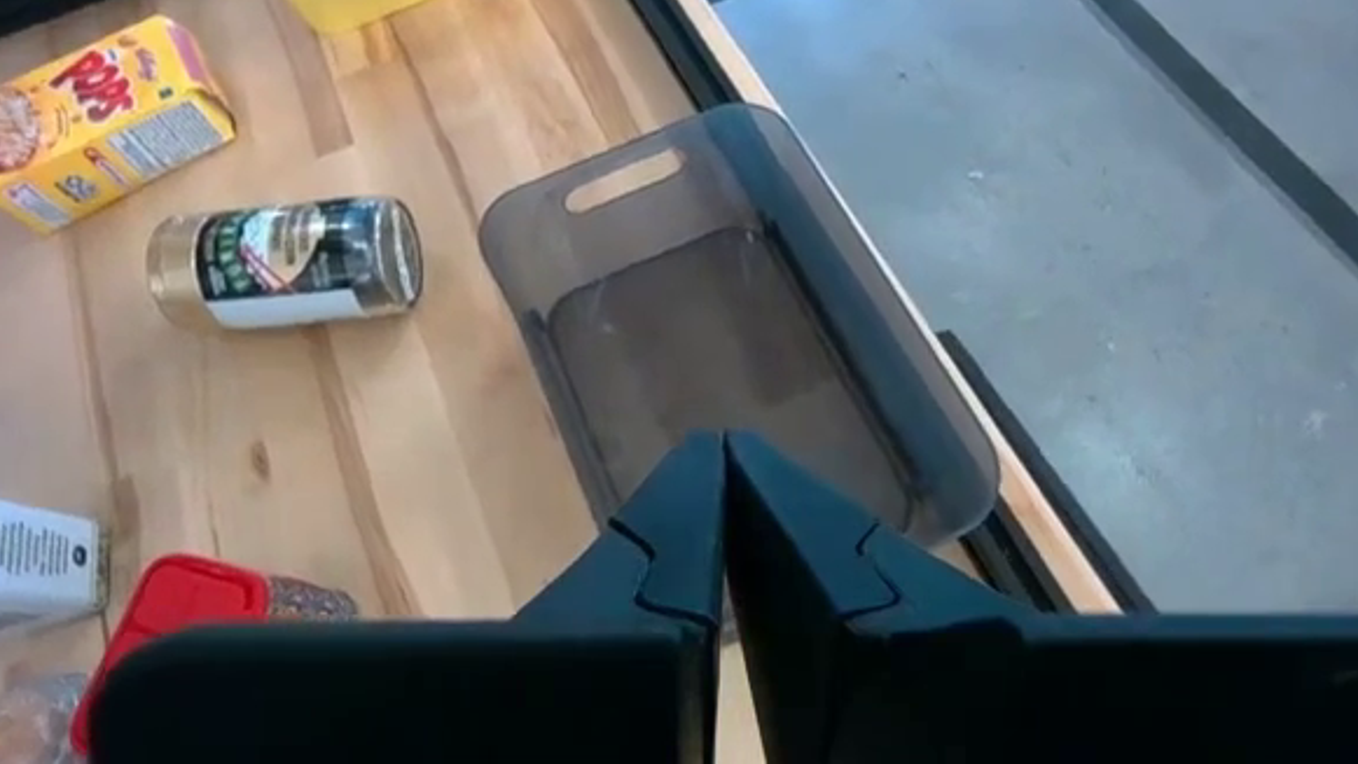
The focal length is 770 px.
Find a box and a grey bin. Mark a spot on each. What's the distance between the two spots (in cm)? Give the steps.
Box: at (108, 117), depth ≈ 40.9 cm
Grey bin: at (704, 300), depth ≈ 38.1 cm
Offset in the image plane ≈ 33.7 cm
Depth offset = 40.9 − 38.1 = 2.8 cm
Total distance = √(offset in the image plane² + depth offset²) = √(33.7² + 2.8²) = 33.8 cm
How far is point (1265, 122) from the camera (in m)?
1.39
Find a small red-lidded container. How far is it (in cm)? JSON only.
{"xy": [195, 589], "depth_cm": 26.2}
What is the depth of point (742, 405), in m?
0.36
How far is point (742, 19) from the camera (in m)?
1.58
